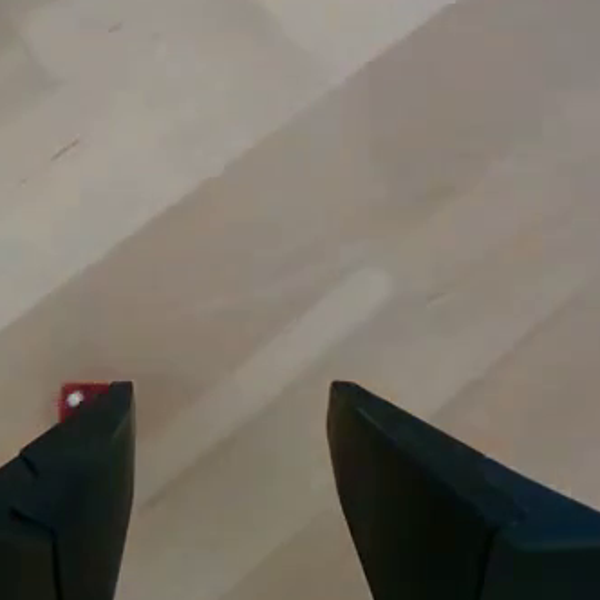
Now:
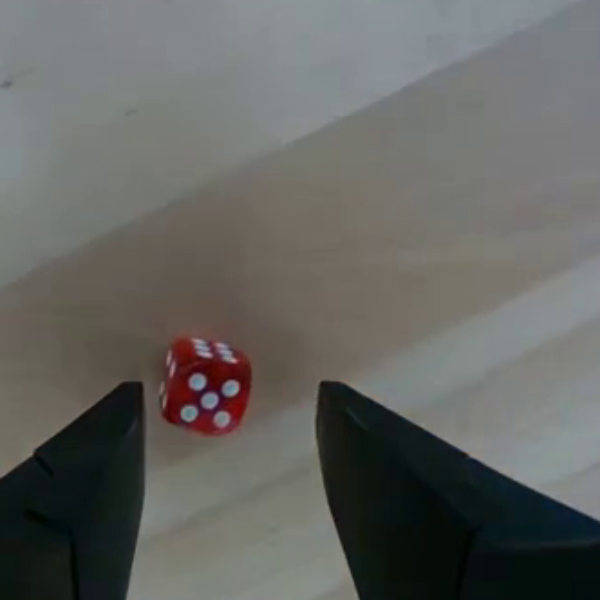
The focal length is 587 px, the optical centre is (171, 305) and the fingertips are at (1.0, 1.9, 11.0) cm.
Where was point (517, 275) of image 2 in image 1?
[296, 300]
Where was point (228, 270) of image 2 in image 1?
[98, 330]
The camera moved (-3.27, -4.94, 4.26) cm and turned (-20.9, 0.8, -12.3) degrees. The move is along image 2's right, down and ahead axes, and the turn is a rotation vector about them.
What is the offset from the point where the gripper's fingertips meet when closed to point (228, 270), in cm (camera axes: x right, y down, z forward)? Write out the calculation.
Same point in image 1: (98, 330)
Lens distortion: small
Without the rotation = (98, 330) rotated by (20.9, -0.8, 12.3) degrees = (105, 92)
Parallax in y = 92 - 270 = -178 px
Pixels from centre = 92 - 305 = -213 px
Depth = (focal length * move down - pixels from centre * move ahead) / parallax = (587 * (-4.94) - (-213) * 4.26) / (-178) = (-2899.78 - (-907.38)) / (-178) = -1992.4 / (-178) = 11.2 cm
Right of the camera = (x - centre x) * depth / focal length = (228 - 171) * 11.2 / 587 = 1.1 cm
Down from the camera = (y - centre y) * depth / focal length = (270 - 305) * 11.2 / 587 = -0.7 cm
Offset = (right, down, depth) - fingertips = (1.1, -0.7, 11.2) - (1.0, 1.9, 11.0) = (0.1, -2.6, 0.2) cm
Is that point where the fingertips would close? no
